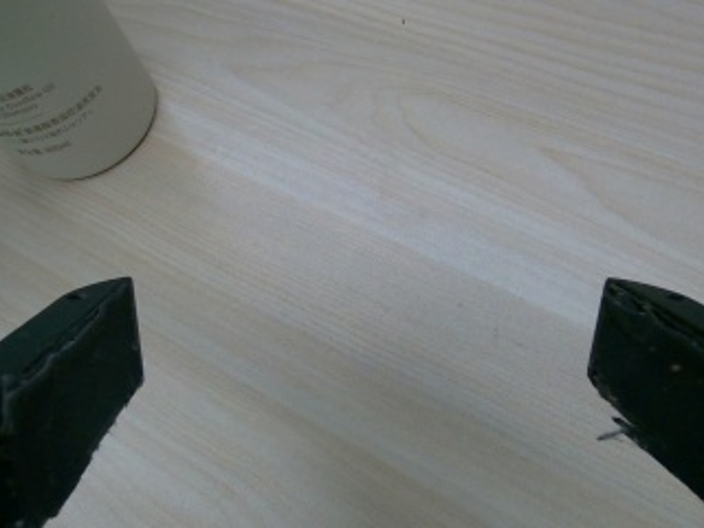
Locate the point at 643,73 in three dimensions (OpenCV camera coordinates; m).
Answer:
(0.135, -0.089, 0.230)

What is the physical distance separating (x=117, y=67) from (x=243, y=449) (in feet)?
0.553

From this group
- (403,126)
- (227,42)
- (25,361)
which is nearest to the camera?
(25,361)

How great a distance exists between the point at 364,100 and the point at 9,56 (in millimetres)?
146

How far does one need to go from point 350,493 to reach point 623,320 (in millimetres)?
123

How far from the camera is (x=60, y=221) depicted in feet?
0.714

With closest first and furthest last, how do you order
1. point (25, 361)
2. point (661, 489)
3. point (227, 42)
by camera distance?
point (25, 361)
point (661, 489)
point (227, 42)

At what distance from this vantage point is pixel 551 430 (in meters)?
0.177

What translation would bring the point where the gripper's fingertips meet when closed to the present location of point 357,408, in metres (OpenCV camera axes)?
(0.000, 0.048, 0.069)

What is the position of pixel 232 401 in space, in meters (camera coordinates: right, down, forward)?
(-0.047, 0.054, 0.185)

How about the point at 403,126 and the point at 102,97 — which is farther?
the point at 403,126

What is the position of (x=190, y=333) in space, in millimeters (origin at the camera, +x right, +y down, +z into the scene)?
(-67, 29, 195)

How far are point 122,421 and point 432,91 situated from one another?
0.659 ft

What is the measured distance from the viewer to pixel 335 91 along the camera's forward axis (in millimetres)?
235

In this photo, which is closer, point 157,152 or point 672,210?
point 672,210

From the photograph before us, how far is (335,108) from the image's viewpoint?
0.232 m

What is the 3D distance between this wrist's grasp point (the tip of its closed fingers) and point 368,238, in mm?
95

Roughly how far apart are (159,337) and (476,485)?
0.135 m

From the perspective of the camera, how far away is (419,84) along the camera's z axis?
23.4 cm

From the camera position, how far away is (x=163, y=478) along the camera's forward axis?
176 mm

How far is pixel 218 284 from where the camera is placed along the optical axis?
0.663ft

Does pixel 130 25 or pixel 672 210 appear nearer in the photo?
pixel 672 210

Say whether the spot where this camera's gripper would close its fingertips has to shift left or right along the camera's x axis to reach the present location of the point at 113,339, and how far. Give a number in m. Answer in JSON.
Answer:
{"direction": "left", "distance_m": 0.041}

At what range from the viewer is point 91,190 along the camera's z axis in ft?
0.730

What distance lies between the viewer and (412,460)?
0.573 feet

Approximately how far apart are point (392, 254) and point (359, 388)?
0.187 feet

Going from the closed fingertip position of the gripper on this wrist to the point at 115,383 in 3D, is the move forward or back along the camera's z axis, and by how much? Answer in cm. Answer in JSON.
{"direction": "back", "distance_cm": 3.5}
